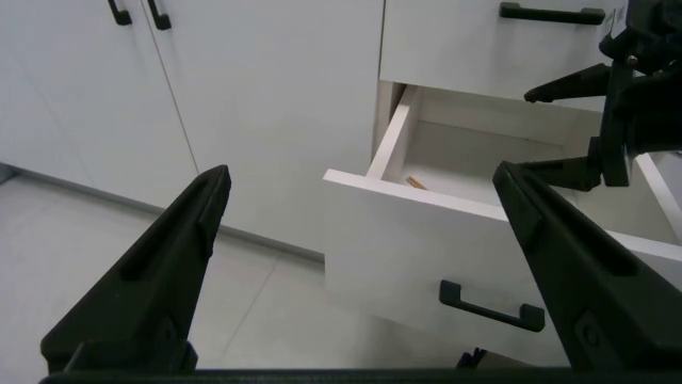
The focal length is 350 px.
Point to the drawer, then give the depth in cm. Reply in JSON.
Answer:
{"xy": [426, 235], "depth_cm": 33.4}

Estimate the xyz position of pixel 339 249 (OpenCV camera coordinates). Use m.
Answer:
(-0.002, 0.056, 0.388)

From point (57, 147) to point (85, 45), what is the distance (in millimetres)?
355

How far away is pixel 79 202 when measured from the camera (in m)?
1.01

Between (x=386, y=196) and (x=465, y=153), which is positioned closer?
(x=386, y=196)

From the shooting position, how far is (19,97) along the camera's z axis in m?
0.78

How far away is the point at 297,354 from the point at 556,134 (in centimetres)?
65.8

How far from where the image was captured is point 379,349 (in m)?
0.72

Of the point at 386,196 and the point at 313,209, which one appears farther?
the point at 313,209

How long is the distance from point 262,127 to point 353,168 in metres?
0.17

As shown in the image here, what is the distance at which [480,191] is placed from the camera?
579 millimetres

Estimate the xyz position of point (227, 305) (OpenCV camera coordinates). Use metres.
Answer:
(-0.257, 0.243, 0.791)

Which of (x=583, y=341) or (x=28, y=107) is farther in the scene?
(x=28, y=107)

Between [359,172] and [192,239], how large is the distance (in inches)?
20.22

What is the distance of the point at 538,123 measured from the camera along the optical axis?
638mm

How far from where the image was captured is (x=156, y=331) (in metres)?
0.07

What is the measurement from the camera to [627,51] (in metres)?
0.23

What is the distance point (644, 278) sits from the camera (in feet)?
0.25
